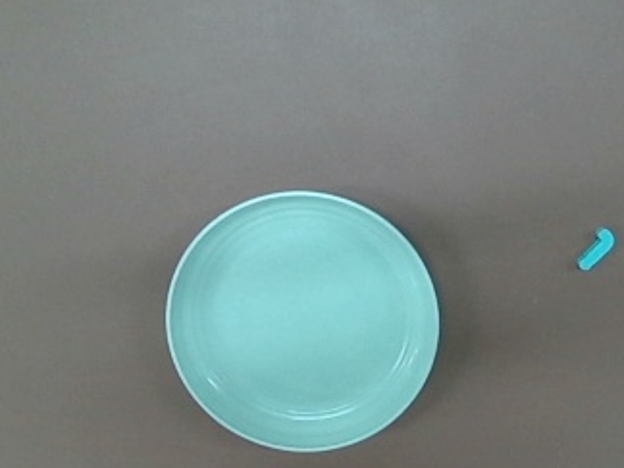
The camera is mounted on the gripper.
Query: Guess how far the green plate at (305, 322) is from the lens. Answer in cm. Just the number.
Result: 55.7
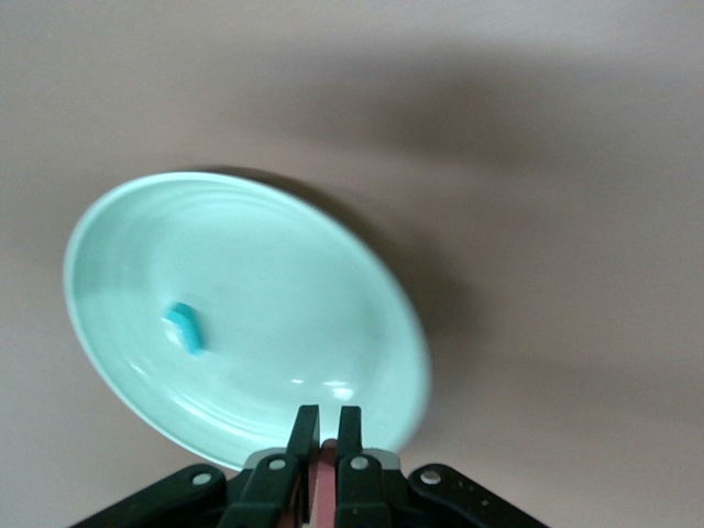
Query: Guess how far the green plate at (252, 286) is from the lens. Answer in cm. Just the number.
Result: 22.1
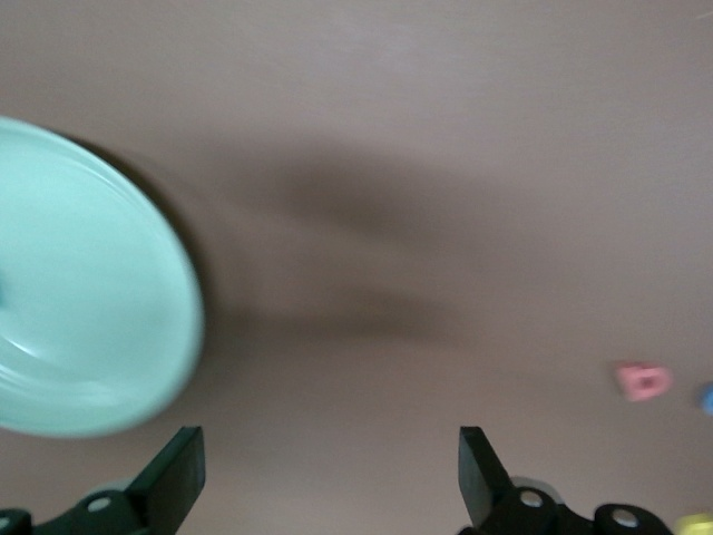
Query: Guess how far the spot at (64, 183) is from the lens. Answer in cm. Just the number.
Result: 24.3
